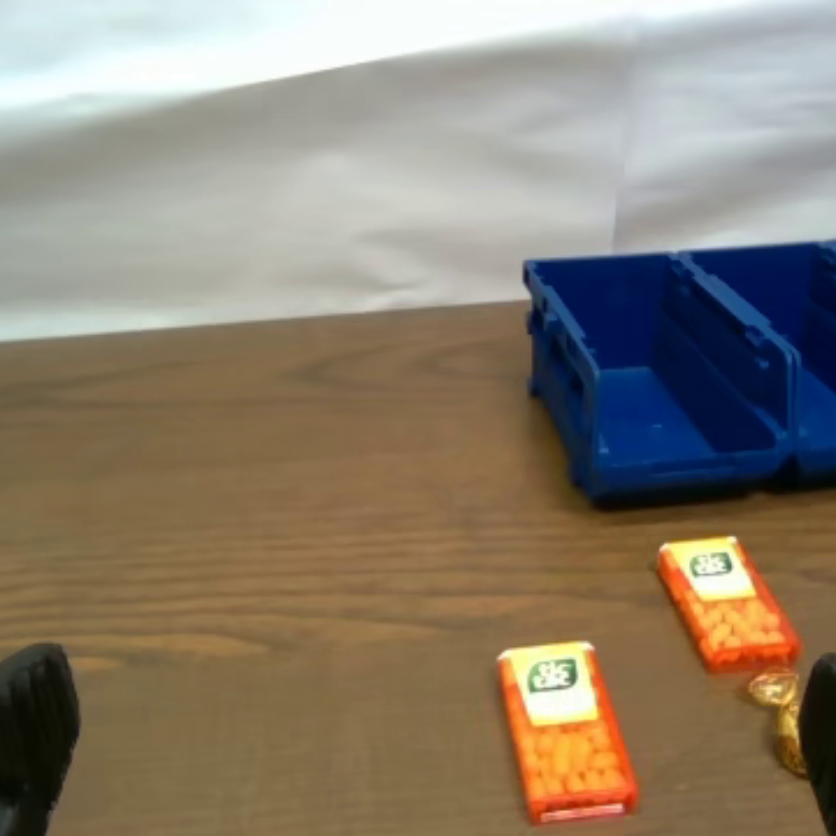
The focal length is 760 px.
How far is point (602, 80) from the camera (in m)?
0.542
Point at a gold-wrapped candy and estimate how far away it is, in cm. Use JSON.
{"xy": [776, 683], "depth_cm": 29.0}
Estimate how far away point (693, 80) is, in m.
0.548
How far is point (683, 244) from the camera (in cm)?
61.8
